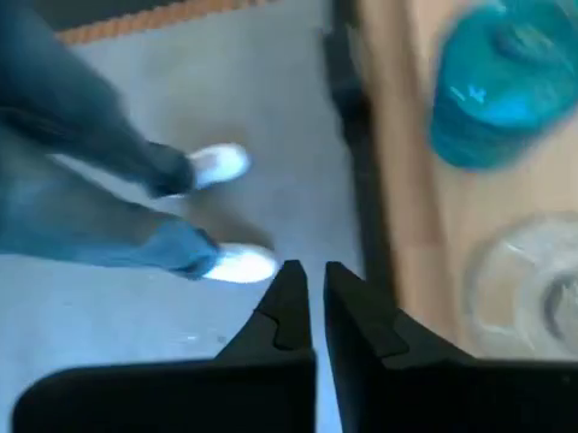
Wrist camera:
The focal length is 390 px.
<question>Estimate the camera's range to the teal vase located at x=513, y=77. In cm, please.</question>
<answer>14cm.</answer>
<question>Could you estimate how far point x=77, y=34 is from the camera (cm)?</question>
<answer>150cm.</answer>
<question>Say the depth of point x=231, y=209. In cm, please.</question>
<answer>125cm.</answer>
<question>How distant is point x=124, y=297 from the teal vase located at x=513, y=77 (cm)?</question>
<answer>137cm.</answer>
<question>I'm checking: point x=18, y=297 further than 90cm from the camera? (Y/N)</question>
<answer>Y.</answer>
<question>Which one is deeper in the image, point x=245, y=191 or point x=378, y=331?</question>
<answer>Point x=245, y=191.</answer>
<question>Which sits in front relative to the camera, point x=124, y=297 or point x=340, y=49?</question>
<answer>Point x=340, y=49.</answer>
